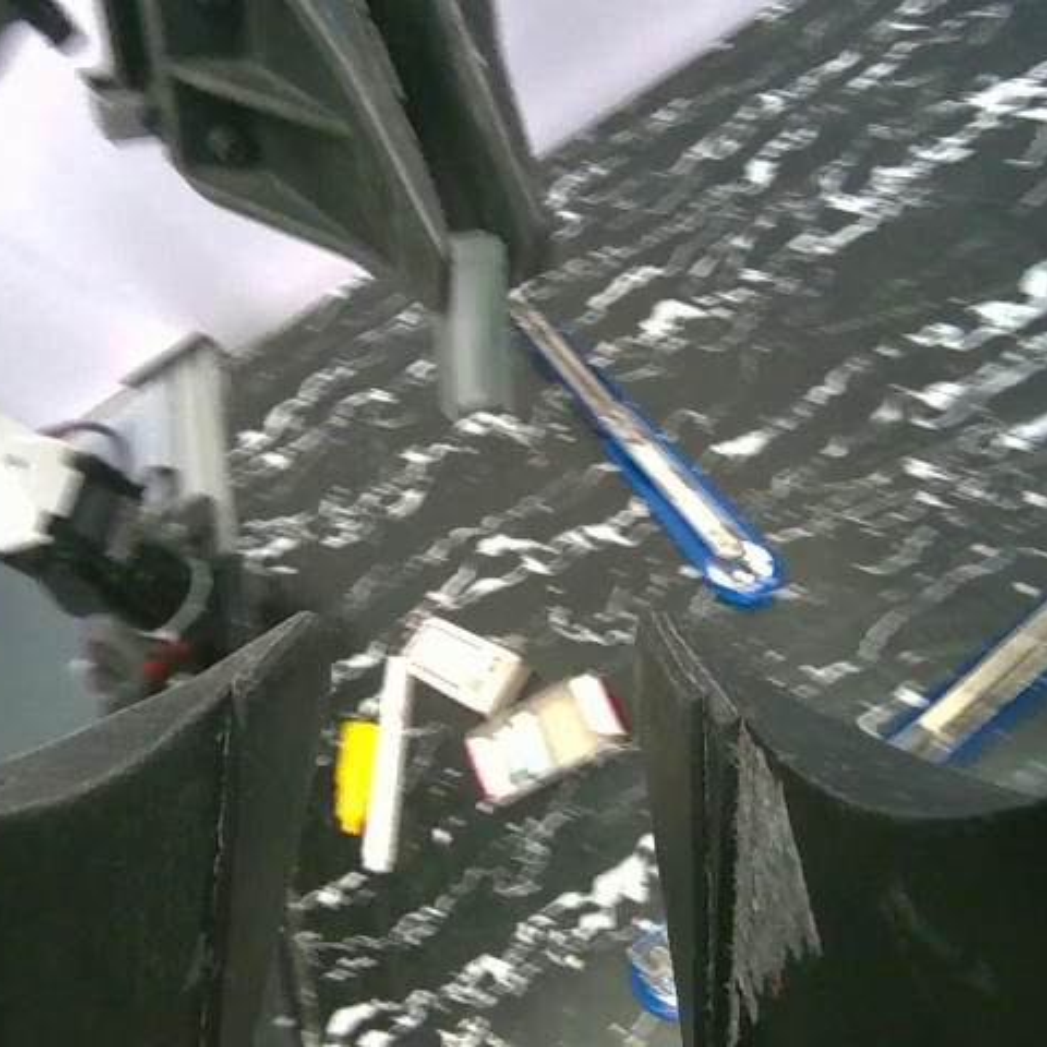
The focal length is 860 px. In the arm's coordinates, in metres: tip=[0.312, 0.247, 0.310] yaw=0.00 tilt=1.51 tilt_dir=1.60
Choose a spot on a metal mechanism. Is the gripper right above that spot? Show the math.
Metal mechanism: at (733, 557)
Going straight down, the gripper lands at: (790, 929)
Offset right in the image ≈ 0.007 m (measured in the arm's xy plane; from this camera angle, the point appears left of the landing spot)
Offset up in the image ≈ 0.179 m
Image right, in the arm's axes = (cos(yaw), sin(yaw)) = (cos(0.00), sin(0.00)) = (1.000, 0.000)
Image up, in the arm's axes = (-sin(yaw), cos(yaw)) = (0.000, 1.000)
Move = offset right * image right + offset up * image up = 0.007 * (1.000, 0.000) + 0.179 * (0.000, 1.000) = (0.007, 0.179) m
New position = tip + move = (0.312, 0.247) + (0.007, 0.179) = (0.319, 0.426) m
Distance to move = sqrt(0.007^2 + 0.179^2) = 0.179 m
Lined up (within 0.02 m)? 0.179 >= 0.02, so no
